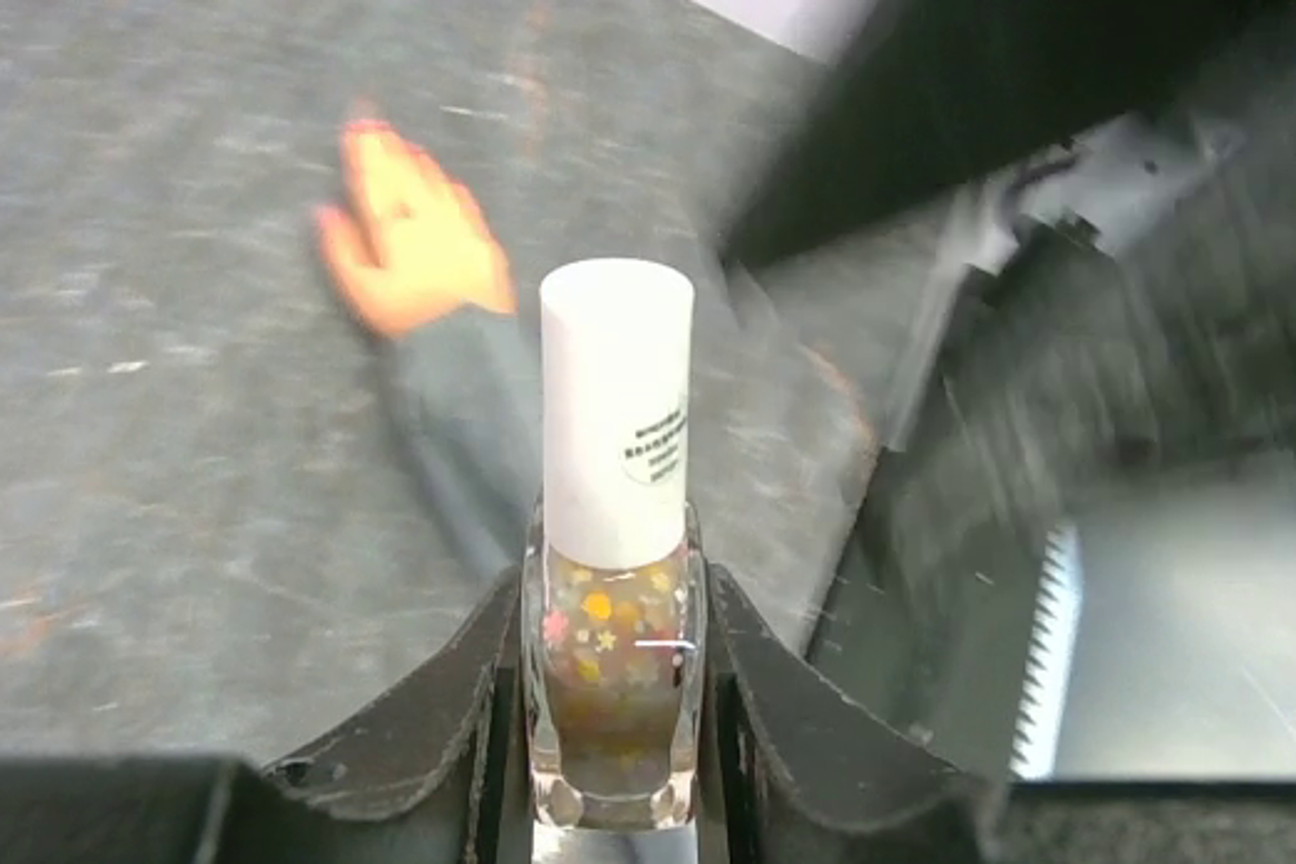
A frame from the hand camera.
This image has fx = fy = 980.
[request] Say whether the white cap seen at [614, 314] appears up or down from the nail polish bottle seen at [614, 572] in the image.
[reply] up
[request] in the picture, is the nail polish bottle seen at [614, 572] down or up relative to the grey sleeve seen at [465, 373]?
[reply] down
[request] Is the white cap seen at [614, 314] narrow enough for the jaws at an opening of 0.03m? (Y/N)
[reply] Y
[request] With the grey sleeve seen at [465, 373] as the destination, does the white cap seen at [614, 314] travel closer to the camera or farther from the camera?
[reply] farther
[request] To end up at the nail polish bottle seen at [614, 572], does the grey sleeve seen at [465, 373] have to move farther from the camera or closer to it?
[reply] closer
